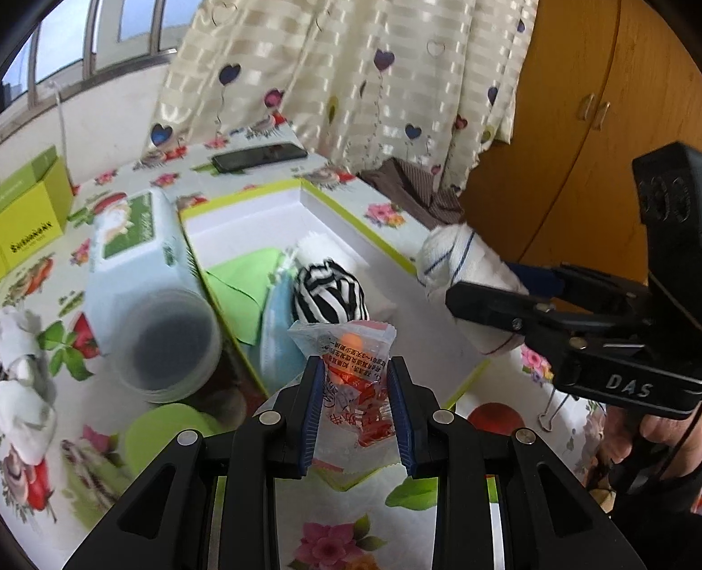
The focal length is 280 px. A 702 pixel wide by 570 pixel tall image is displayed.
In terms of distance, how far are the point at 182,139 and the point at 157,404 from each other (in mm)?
521

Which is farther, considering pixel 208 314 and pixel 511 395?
pixel 511 395

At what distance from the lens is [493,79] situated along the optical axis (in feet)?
1.807

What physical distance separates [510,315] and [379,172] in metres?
0.624

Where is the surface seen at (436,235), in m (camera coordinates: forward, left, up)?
(0.143, -0.046, 0.027)

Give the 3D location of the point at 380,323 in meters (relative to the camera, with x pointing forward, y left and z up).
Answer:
(0.122, -0.013, -0.017)

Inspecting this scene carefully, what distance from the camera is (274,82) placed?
0.417m

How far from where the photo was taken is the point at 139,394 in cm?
10.0

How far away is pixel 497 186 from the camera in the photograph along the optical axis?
807 millimetres

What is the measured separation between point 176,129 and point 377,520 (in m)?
0.615

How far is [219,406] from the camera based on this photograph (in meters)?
0.155

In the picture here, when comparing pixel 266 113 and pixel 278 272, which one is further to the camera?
pixel 266 113

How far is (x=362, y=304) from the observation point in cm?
18.3

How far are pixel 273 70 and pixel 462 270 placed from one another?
0.519 m

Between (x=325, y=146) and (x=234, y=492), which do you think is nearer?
(x=234, y=492)

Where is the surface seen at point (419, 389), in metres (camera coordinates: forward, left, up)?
(0.092, -0.024, -0.037)

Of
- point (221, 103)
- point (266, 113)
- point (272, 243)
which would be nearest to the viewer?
point (272, 243)

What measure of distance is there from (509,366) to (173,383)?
258 millimetres

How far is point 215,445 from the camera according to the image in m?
0.065

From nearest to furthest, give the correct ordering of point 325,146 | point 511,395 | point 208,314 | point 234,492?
point 234,492 → point 208,314 → point 511,395 → point 325,146

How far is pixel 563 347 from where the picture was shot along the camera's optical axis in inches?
2.87

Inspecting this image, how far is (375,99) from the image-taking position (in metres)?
0.612

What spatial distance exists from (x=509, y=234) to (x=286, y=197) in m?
0.826
